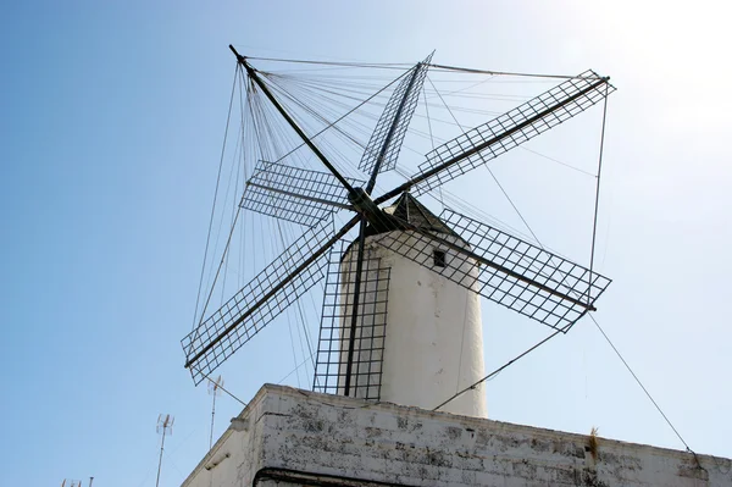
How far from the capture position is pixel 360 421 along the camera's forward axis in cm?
780

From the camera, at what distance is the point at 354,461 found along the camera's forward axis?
7.61 m

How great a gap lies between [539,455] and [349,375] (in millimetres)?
2493

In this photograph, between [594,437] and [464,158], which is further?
[464,158]

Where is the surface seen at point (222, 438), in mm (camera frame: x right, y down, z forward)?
(-1434, 1953, 8562)

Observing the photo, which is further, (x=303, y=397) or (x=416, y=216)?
(x=416, y=216)

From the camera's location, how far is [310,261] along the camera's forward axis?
36.8ft

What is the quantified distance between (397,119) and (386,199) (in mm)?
1969

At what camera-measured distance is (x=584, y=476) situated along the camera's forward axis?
823cm

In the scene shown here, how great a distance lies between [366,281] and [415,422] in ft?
10.00

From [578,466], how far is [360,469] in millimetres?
2208

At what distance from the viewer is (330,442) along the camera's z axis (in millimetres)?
7625

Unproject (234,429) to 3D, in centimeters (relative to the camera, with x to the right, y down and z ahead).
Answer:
(-121, 171, 788)

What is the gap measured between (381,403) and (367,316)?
2.91 metres

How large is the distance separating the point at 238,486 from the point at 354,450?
3.63 ft

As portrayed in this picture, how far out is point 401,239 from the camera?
11180 millimetres

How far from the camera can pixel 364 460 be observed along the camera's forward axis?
7.65 meters

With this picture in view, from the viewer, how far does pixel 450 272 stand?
11.2 meters

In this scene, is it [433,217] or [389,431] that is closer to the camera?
[389,431]

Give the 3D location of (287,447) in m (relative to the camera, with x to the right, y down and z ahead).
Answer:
(-0.68, 1.77, 7.45)

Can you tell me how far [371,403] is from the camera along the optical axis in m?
7.87
